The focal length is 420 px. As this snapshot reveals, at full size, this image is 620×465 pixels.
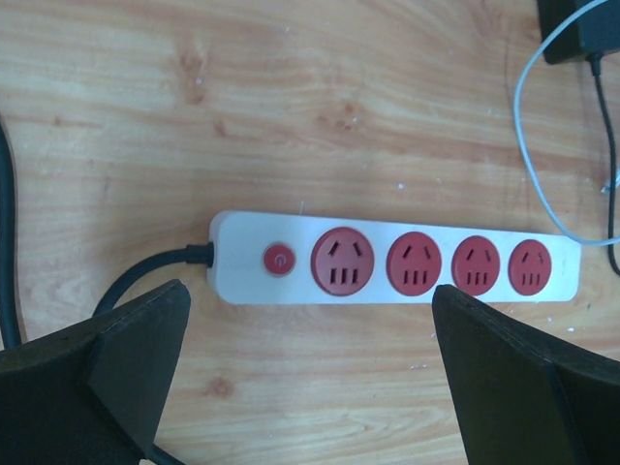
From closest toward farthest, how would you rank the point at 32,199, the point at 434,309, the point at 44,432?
the point at 44,432
the point at 434,309
the point at 32,199

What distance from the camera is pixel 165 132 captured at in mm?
216

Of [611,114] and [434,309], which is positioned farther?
[611,114]

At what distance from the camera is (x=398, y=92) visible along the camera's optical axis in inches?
10.36

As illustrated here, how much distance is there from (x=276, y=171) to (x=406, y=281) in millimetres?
96

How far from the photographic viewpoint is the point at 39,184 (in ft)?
0.647

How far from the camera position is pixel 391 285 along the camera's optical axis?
234 millimetres

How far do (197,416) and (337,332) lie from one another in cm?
9.2

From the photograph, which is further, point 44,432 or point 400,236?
point 400,236

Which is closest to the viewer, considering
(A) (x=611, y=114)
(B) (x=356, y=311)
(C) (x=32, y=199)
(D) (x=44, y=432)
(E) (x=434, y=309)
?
(D) (x=44, y=432)

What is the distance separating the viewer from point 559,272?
280 mm

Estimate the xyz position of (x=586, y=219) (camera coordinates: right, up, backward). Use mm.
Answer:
(220, 10, -329)

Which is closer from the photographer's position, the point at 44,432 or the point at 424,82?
the point at 44,432

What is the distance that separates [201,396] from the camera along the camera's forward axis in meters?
0.229

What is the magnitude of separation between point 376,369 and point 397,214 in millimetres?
100

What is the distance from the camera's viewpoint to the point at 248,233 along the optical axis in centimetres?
20.4

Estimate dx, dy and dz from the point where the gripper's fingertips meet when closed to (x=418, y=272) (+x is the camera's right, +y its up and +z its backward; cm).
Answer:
(6.1, -0.3, -8.8)

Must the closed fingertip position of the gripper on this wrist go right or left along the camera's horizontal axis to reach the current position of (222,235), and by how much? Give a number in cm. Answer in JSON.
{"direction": "left", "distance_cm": 4.2}

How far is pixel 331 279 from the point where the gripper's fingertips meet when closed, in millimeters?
72

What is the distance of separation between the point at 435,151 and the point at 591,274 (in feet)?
0.590

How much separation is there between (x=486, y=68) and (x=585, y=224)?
0.150 m

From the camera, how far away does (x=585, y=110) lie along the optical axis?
323 mm

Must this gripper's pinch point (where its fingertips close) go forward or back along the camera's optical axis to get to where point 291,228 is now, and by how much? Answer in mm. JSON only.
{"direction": "forward", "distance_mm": 63}

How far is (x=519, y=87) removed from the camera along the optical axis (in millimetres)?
292

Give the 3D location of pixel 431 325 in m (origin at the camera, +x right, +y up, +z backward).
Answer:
(0.082, -0.063, -0.281)

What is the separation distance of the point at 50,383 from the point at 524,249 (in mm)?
266

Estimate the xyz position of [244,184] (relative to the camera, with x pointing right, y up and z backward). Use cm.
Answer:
(-3.6, 2.6, -23.2)
